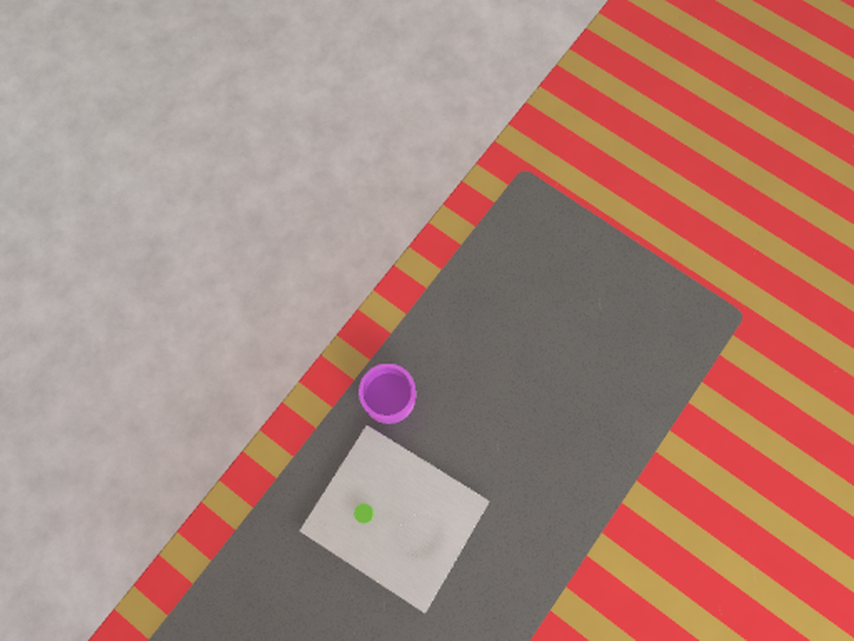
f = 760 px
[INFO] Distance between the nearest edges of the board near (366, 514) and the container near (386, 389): 0.8cm
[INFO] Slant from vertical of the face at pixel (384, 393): 90 deg
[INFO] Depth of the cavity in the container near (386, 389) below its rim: 2.4cm
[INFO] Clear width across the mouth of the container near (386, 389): 4.6cm
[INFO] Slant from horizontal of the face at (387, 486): 0 deg
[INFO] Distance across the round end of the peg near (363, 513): 1.8cm
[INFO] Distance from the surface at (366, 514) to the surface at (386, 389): 12.0cm
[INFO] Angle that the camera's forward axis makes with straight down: 16 deg
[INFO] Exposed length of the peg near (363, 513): 0.9cm
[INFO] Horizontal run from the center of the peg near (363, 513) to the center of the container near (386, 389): 11.3cm
